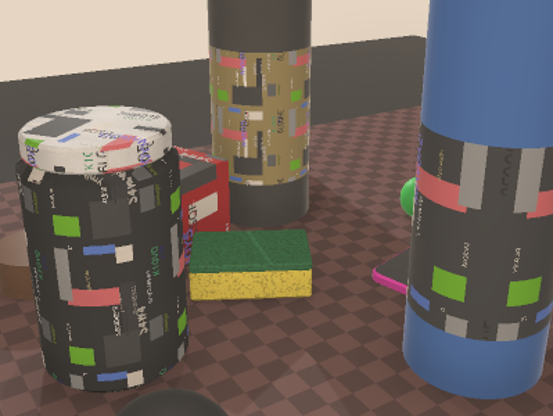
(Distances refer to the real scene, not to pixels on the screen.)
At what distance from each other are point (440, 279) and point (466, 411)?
0.077m

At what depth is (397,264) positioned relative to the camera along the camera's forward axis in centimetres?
54.3

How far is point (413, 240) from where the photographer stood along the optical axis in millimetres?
413

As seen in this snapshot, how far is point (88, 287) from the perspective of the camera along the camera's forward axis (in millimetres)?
384

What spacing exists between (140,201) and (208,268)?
0.135m

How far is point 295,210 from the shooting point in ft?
2.072

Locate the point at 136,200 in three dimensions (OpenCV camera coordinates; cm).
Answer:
(-7.4, -0.4, 37.3)

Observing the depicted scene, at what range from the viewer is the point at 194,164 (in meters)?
0.562

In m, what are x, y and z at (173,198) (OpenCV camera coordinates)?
(-0.058, -0.005, 0.398)

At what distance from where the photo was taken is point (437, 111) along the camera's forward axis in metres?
0.366

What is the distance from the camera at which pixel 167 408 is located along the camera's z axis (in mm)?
306

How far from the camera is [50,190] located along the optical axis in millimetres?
364

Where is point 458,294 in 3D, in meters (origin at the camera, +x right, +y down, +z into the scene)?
(0.101, 0.048, 0.390)

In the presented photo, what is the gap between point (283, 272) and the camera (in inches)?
19.88
